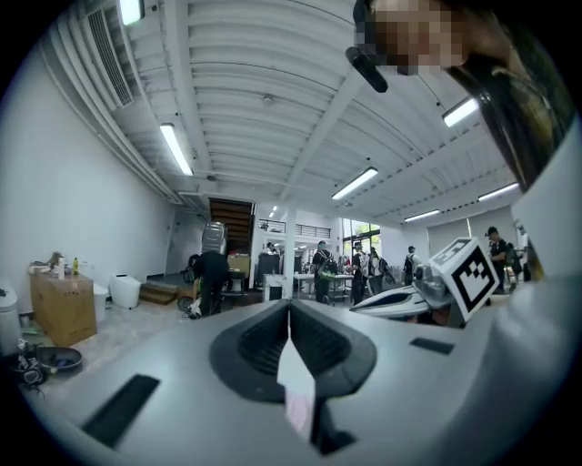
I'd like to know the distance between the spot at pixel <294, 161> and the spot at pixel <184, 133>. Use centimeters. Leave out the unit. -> 186.7
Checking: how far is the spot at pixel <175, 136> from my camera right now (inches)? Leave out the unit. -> 46.9
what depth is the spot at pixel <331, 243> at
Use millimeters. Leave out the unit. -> 4719
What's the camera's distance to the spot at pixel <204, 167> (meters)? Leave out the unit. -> 2.136
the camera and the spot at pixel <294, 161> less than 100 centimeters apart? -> Nope
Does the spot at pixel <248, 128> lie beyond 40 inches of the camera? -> Yep
